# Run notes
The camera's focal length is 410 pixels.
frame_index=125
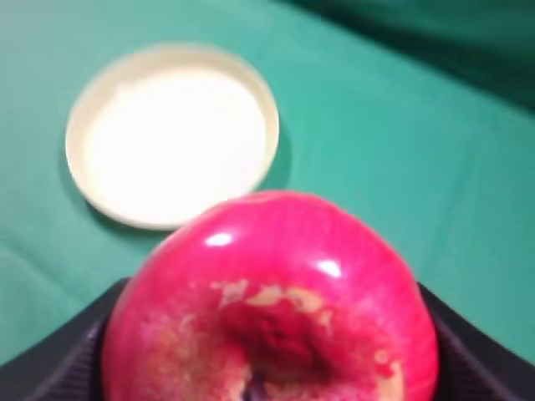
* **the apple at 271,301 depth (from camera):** 74 millimetres
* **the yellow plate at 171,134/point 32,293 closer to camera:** Point 32,293
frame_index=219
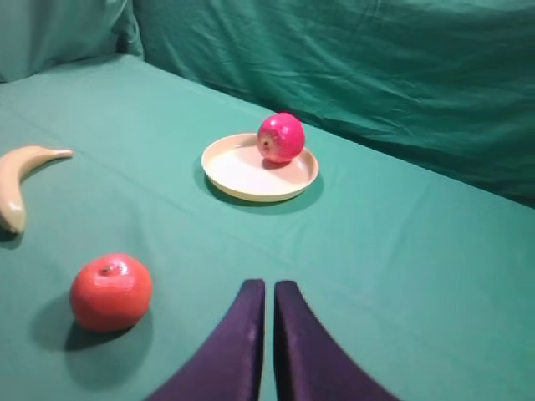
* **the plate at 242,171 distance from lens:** 661 millimetres
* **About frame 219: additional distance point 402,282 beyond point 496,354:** 71 millimetres
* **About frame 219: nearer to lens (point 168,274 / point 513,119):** Point 168,274
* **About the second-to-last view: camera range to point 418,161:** 380 millimetres
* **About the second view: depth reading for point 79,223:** 533 millimetres
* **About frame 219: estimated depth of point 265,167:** 677 millimetres
